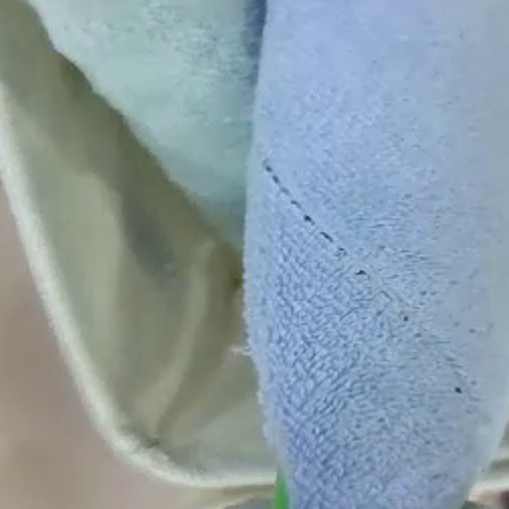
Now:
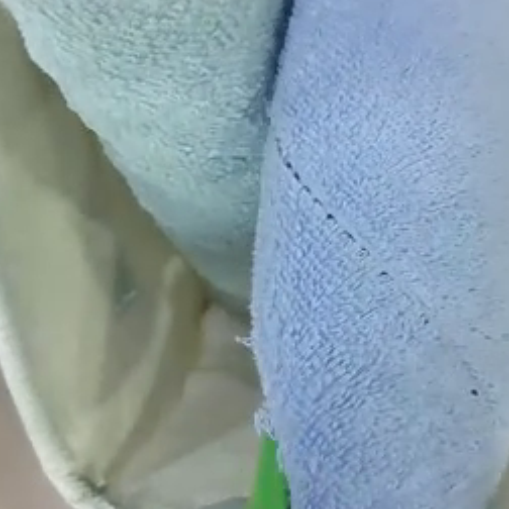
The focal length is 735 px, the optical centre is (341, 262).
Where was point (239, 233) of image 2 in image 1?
hidden
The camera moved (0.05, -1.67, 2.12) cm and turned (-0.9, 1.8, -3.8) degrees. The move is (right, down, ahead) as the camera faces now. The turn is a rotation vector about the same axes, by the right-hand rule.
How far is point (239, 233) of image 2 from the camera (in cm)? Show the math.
In image 1: hidden, so can't triangulate
Depth ≈ 21.4 cm
